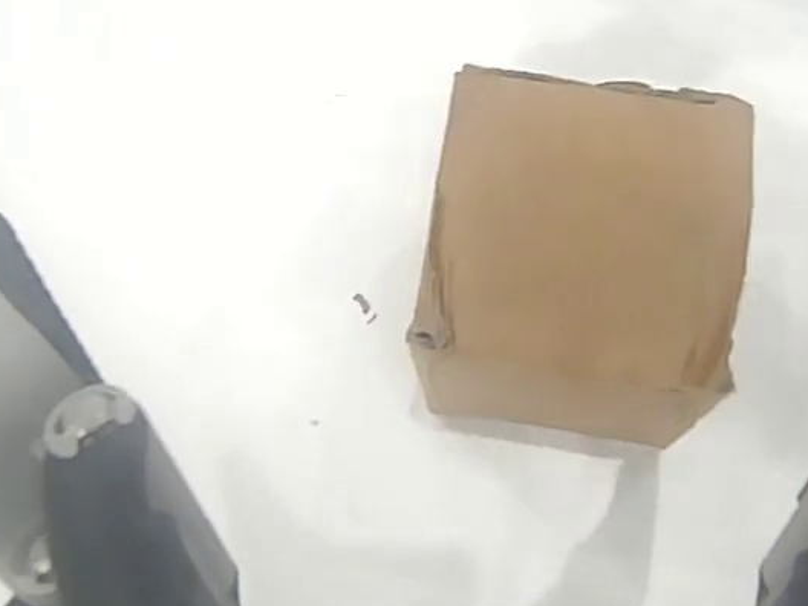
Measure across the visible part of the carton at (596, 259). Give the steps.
Physical size ~ 7.4 cm
Edge pixels: (428, 237), (743, 279)
Apparent size = sqrt((743 - 428)**2 + (279 - 237)**2) = 318 px
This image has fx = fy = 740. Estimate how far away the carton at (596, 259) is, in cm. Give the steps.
Depth = focal length * physical size / apparent size = 740 * 7.4 / 318 = 17.2 cm
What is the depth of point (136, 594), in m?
0.069
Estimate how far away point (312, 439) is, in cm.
24.4
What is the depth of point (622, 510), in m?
0.231
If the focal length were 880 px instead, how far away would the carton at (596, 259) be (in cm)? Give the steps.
Depth = focal length * physical size / apparent size = 880 * 7.4 / 318 = 20.5 cm
